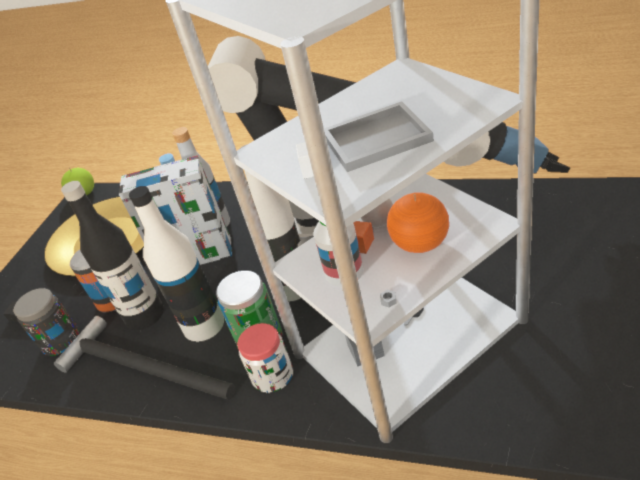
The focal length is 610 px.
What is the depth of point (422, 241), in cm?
78.9
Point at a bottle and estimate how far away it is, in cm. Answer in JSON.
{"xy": [114, 263], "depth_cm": 101.9}
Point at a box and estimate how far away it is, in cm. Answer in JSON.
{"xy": [182, 205], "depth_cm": 112.9}
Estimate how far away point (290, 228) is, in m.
1.011
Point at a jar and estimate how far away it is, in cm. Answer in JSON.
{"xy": [46, 321], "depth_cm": 105.9}
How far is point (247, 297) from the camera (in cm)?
93.7
